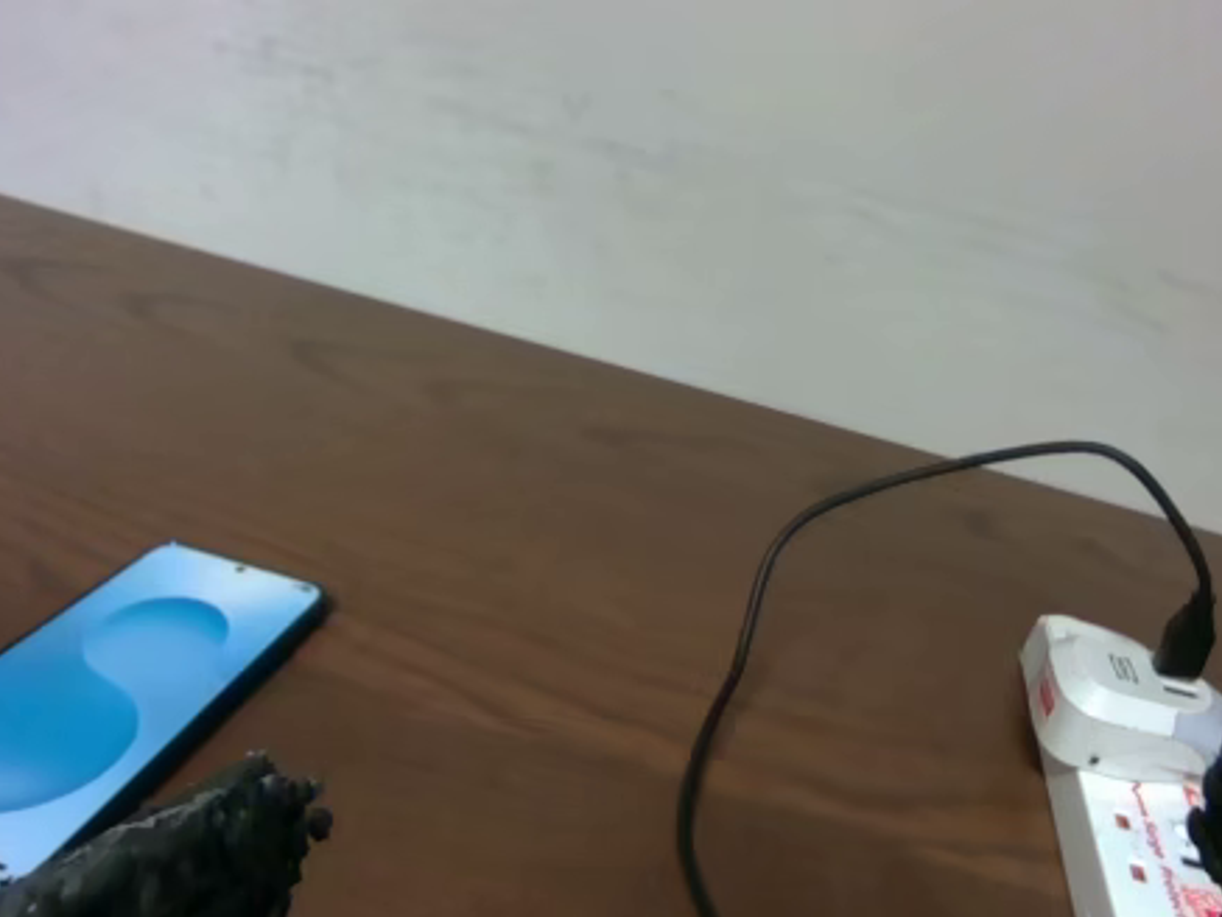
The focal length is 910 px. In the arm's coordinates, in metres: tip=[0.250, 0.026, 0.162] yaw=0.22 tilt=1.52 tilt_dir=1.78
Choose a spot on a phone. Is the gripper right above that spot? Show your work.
Phone: pixel (37, 750)
Going straight down, the gripper lands: below the image
Error right in the image ≈ -0.180 m
Error up in the image ≈ 0.135 m
Image right, in the arm's axes = (cos(yaw), sin(yaw)) = (cos(0.22), sin(0.22)) = (0.976, 0.218)
Image up, in the arm's axes = (-sin(yaw), cos(yaw)) = (-0.218, 0.976)
Move = error right × image right + error up × image up = -0.180 × (0.976, 0.218) + 0.135 × (-0.218, 0.976) = (-0.205, 0.093) m
New position = tip + move = (0.250, 0.026) + (-0.205, 0.093) = (0.045, 0.119) m
Length of the move = √((-0.205)² + 0.093²) = 0.225 m
Lined up (within 0.02 m)? 0.225 ≥ 0.02, so no
